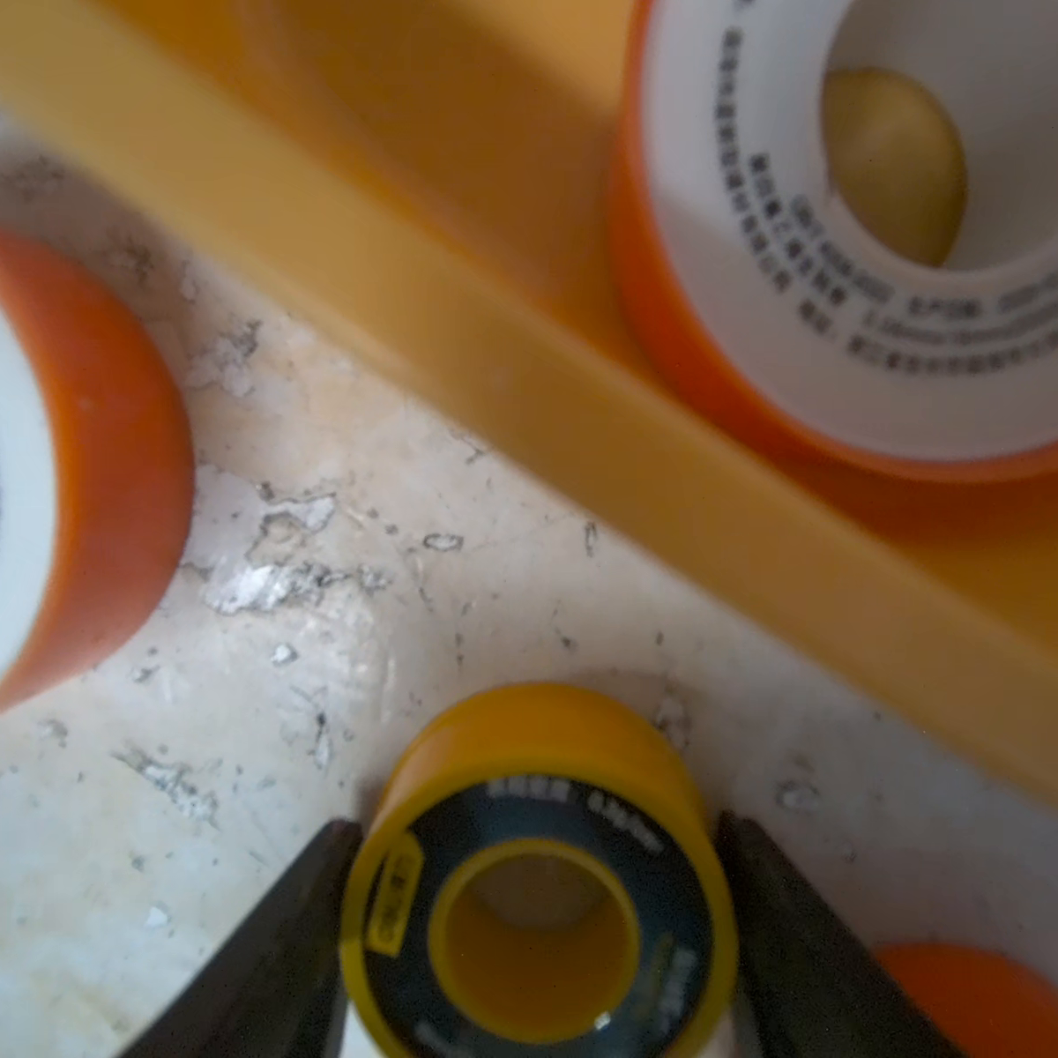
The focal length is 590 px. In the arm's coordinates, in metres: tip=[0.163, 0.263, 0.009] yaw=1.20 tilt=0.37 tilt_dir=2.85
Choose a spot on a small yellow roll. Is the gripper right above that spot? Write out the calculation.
Small yellow roll: pixel (542, 750)
Spot straight below the gripper: (522, 854)
Error right in the picture ≈ 0.004 m
Error up in the picture ≈ 0.024 m
Picture right, in the arm's axes = (cos(yaw), sin(yaw)) = (cos(1.20), sin(1.20)) = (0.362, 0.932)
Picture up, in the arm's axes = (-sin(yaw), cos(yaw)) = (-0.932, 0.362)
Move = error right × picture right + error up × picture up = 0.004 × (0.362, 0.932) + 0.024 × (-0.932, 0.362) = (-0.021, 0.012) m
Goal = tip + move = (0.163, 0.263) + (-0.021, 0.012) = (0.142, 0.275) m
Length of the move = √((-0.021)² + 0.012²) = 0.024 m
Lined up (within 0.02 m)? 0.024 ≥ 0.02, so no
